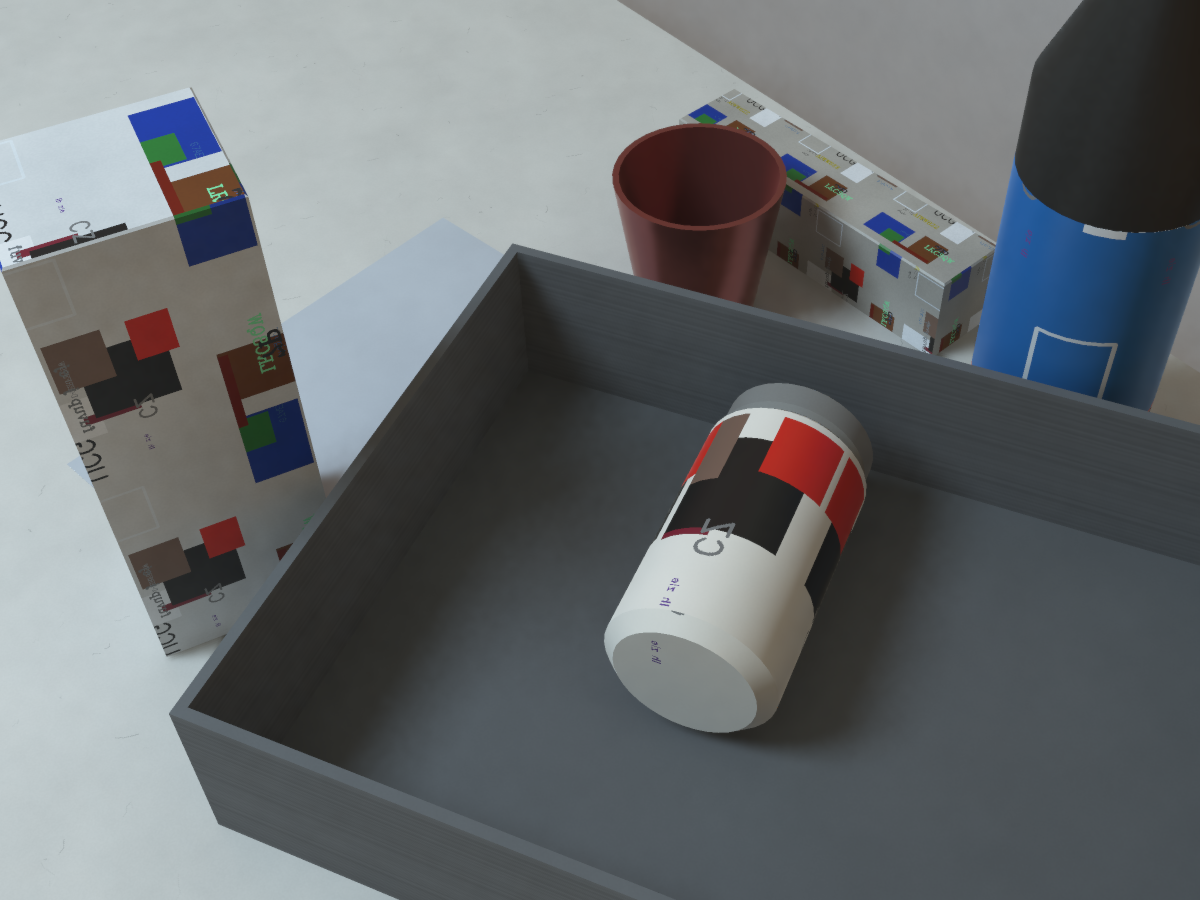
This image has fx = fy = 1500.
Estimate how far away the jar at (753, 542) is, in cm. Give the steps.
Physical size ≈ 14.2 cm
Endpoints: (667, 717), (827, 396)
Apparent size = √((827 - 667)² + (717 - 396)²) = 359 px
Depth = focal length · physical size / apparent size = 1500 · 14.2 / 359 = 59.3 cm
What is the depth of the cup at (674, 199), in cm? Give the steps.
Physical size ≈ 7.6 cm
Endpoints: (613, 183), (774, 225)
Apparent size = √((774 - 613)² + (225 - 183)²) = 166 px
Depth = focal length · physical size / apparent size = 1500 · 7.6 / 166 = 68.7 cm
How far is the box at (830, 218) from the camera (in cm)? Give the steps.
Physical size ≈ 5.9 cm
Endpoints: (800, 270), (862, 165)
Apparent size = √((862 - 800)² + (270 - 165)²) = 122 px
Depth = focal length · physical size / apparent size = 1500 · 5.9 / 122 = 72.5 cm
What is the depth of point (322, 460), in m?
0.676
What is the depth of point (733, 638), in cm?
52.2
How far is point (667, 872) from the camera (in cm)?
53.2
